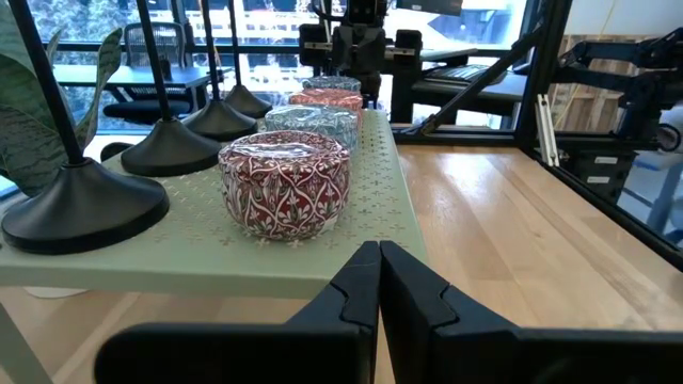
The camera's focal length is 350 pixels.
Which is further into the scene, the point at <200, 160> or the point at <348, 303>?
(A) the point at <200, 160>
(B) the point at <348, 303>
A
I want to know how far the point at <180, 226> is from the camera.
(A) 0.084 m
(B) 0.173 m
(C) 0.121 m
B
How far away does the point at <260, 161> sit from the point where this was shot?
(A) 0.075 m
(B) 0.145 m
B
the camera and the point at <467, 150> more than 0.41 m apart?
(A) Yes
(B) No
A
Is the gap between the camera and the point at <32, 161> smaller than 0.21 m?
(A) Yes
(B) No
B
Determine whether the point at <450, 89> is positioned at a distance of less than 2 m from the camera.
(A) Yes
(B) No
A
